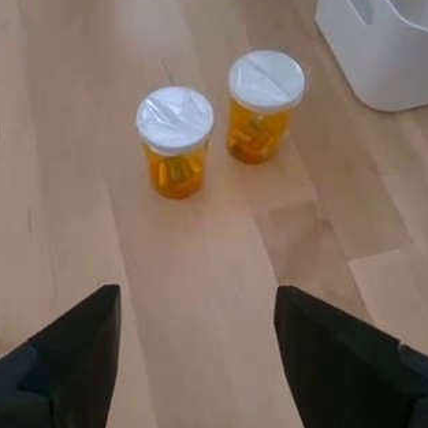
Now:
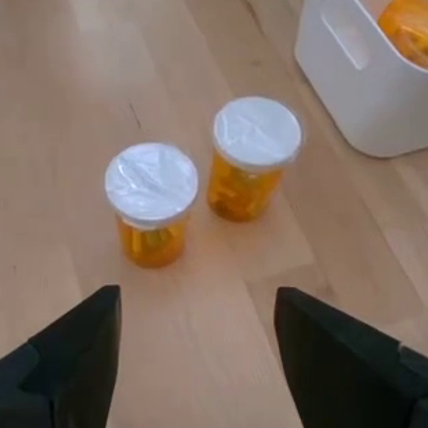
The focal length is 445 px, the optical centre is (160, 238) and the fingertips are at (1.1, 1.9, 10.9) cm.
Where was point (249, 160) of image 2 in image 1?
[258, 103]
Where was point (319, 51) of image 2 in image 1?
[333, 13]
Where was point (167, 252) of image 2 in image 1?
[188, 185]
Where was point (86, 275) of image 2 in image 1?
[120, 206]
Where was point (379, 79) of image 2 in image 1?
[380, 35]
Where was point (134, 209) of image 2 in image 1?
[158, 138]
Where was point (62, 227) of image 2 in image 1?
[101, 162]
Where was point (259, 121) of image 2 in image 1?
[268, 70]
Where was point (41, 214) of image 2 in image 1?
[84, 150]
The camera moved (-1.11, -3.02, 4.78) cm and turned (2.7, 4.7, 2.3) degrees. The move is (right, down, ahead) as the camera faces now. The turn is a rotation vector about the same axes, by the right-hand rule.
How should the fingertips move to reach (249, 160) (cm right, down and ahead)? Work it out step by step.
In image 1: (258, 103)
Lens distortion: small
With the camera's turn undone = (258, 103) rotated by (-2.7, -4.7, -2.3) degrees = (214, 124)
Shift in y = 124 - 160 = -36 px
Pixels from centre = 124 - 238 = -114 px
Depth = (focal length * move down - pixels from centre * move ahead) / shift = (445 * (-3.02) - (-114) * 4.78) / (-36) = (-1343.9 - (-544.92)) / (-36) = -798.98 / (-36) = 22.2 cm
Right of the camera = (x - centre x) * depth / focal length = (249 - 160) * 22.2 / 445 = 4.4 cm
Down from the camera = (y - centre y) * depth / focal length = (160 - 238) * 22.2 / 445 = -3.9 cm
Offset = (right, down, depth) - fingertips = (4.4, -3.9, 22.2) - (1.1, 1.9, 10.9) = (3.3, -5.8, 11.3) cm
If I closed now, would that point be between the fingertips? no
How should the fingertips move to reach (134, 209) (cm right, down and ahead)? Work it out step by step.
In image 1: (158, 138)
Lens distortion: small
With the camera's turn undone = (158, 138) rotated by (-2.7, -4.7, -2.3) degrees = (118, 160)
Shift in y = 160 - 209 = -49 px
Pixels from centre = 160 - 238 = -78 px
Depth = (focal length * move down - pixels from centre * move ahead) / shift = (445 * (-3.02) - (-78) * 4.78) / (-49) = (-1343.9 - (-372.84)) / (-49) = -971.06 / (-49) = 19.8 cm
Right of the camera = (x - centre x) * depth / focal length = (134 - 160) * 19.8 / 445 = -1.2 cm
Down from the camera = (y - centre y) * depth / focal length = (209 - 238) * 19.8 / 445 = -1.3 cm
Offset = (right, down, depth) - fingertips = (-1.2, -1.3, 19.8) - (1.1, 1.9, 10.9) = (-2.3, -3.2, 8.9) cm
If I closed now, would that point be between the fingertips? no
